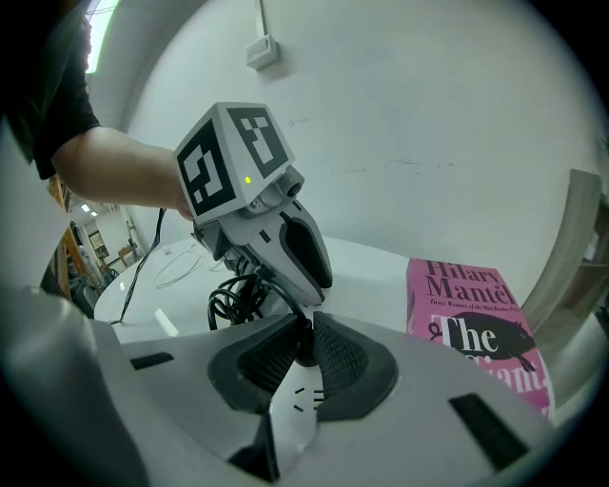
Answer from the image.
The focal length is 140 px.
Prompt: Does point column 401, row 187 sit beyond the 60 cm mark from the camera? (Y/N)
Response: N.

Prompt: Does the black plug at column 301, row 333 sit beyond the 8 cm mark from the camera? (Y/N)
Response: Y.

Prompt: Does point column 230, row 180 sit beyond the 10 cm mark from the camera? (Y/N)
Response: N.

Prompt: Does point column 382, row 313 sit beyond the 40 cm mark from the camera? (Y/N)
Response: N.

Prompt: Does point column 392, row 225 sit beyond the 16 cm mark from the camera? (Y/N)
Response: Y.

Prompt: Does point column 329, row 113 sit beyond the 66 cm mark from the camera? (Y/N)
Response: N.

